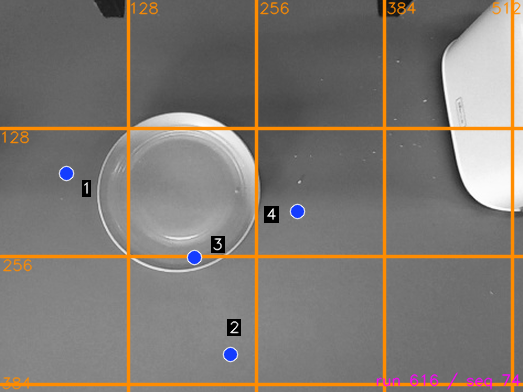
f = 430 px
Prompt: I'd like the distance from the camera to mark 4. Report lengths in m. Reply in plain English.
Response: It's about 0.539 meters away.

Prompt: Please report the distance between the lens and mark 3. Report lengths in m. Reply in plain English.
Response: 0.509 meters.

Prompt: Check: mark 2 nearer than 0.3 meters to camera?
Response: No.

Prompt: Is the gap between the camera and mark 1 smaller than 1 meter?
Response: Yes.

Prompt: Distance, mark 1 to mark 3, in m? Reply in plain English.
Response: My estimate is 0.202 meters.

